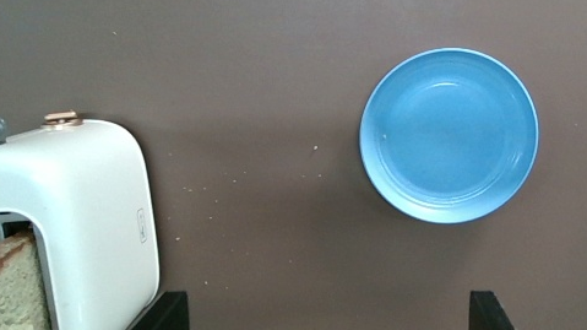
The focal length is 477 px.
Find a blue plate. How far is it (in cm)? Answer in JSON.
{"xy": [451, 134], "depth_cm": 54.1}
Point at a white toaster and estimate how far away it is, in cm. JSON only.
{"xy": [81, 226], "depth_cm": 41.0}
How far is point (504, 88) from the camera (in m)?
0.525
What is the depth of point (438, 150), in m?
0.544
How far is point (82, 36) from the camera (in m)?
0.526
